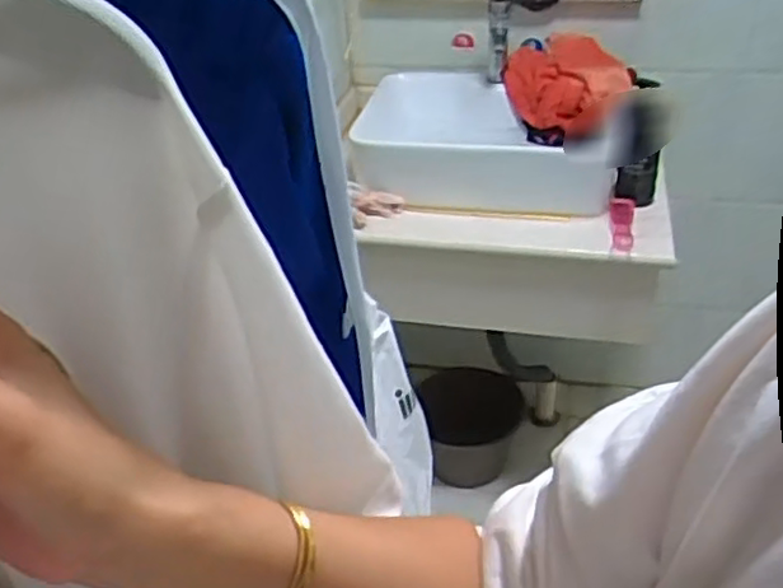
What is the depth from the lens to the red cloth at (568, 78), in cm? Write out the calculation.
Opposite edges: (503, 83), (632, 83)
Physical size across the line of sight ~ 27.3 cm
Size in pixels = 632 - 503 = 129 px
Focal length ~ 810 px
Depth = focal length * physical size / size in pixels = 810 * 27.3 / 129 = 171.4 cm
